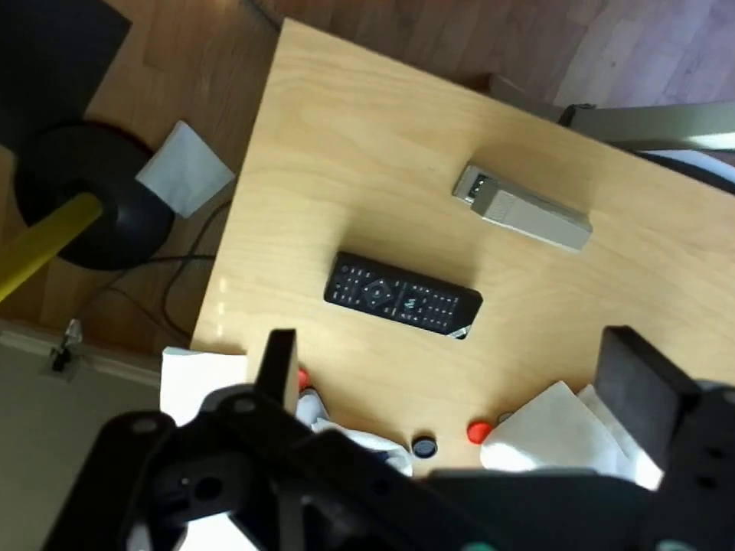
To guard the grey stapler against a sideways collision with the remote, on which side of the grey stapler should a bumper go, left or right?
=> Left
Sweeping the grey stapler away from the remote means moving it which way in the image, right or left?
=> Right
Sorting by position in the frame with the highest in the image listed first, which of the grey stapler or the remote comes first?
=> The grey stapler
